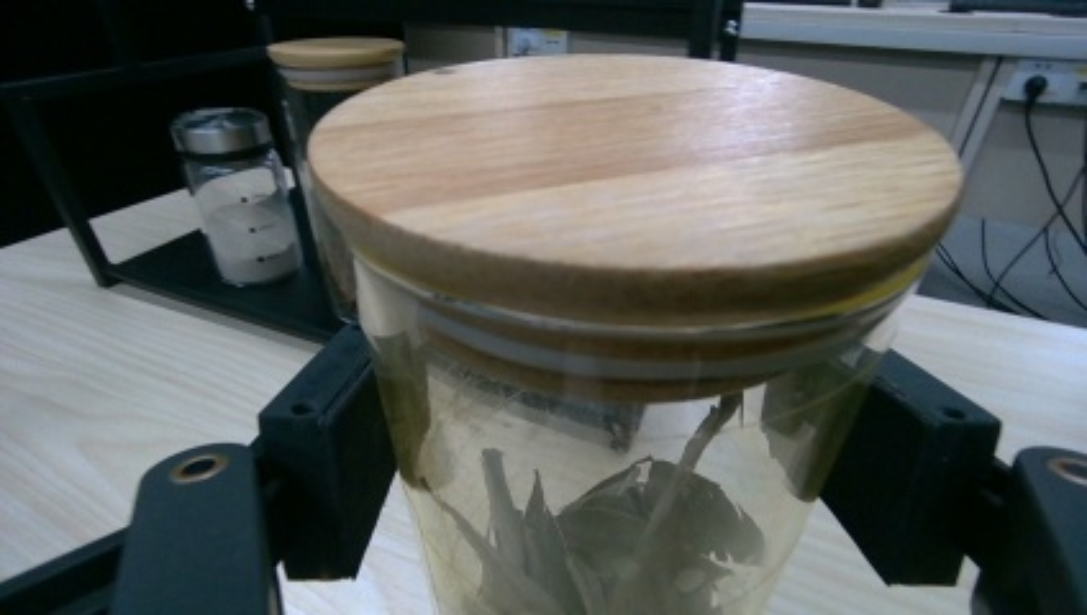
Query: Keeping the jar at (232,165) where it is, which way must the round wooden lid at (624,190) be moved to reach it, right or left?
Result: left
Query: Toward the jar: does the round wooden lid go closer to the camera or farther from the camera?
Result: farther
